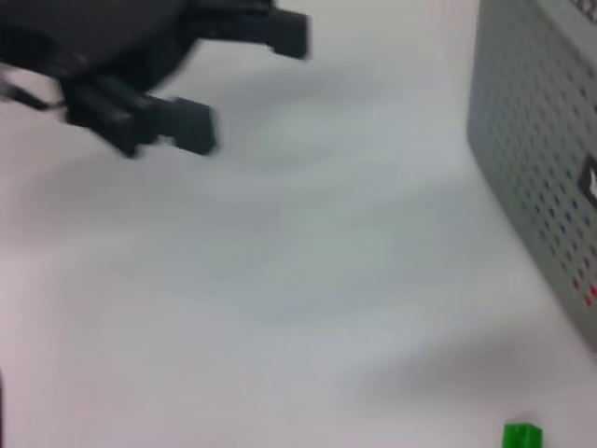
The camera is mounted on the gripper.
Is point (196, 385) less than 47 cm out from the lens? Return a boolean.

true

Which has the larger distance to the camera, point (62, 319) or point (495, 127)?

Point (62, 319) sits farther back.

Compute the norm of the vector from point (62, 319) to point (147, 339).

6.1 cm

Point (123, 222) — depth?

Estimated at 39.1 cm.

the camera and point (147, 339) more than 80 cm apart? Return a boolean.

false

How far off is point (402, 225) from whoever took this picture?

The camera is 35.5 cm from point (402, 225).

